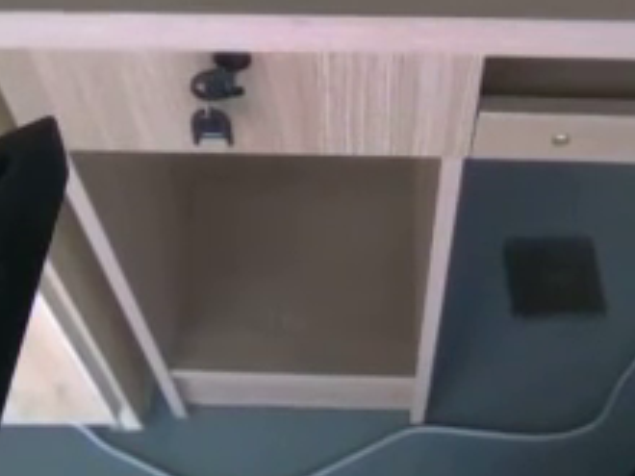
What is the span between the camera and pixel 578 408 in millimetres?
1132

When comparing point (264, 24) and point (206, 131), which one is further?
point (206, 131)

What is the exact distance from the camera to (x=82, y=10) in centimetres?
50.8

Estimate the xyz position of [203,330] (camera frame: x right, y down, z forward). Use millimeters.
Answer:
(-126, 103, 1060)

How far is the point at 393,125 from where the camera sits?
60.6cm

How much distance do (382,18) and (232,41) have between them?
84 mm

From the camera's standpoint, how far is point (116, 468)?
1118 millimetres

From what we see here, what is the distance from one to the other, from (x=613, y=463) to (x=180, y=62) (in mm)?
779

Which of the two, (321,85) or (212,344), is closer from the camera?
(321,85)

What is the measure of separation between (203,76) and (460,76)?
0.152m

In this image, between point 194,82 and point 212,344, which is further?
point 212,344

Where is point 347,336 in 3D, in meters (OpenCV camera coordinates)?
(0.033, 0.109, 1.052)

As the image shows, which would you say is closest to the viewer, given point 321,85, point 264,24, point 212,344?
point 264,24

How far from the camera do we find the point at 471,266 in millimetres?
1231

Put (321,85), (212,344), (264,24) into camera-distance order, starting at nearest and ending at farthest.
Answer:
(264,24)
(321,85)
(212,344)

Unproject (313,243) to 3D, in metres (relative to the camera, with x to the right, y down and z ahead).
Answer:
(-0.005, 0.008, 1.109)

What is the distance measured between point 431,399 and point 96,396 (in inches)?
15.47

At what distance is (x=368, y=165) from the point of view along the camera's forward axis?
1.161m

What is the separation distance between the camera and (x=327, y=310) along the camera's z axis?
42.06 inches

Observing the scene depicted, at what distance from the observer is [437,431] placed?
112.4 cm

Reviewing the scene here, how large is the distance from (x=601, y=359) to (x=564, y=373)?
5.1 cm

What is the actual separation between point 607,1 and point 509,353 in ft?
2.360

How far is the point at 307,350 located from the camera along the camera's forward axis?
1046 mm
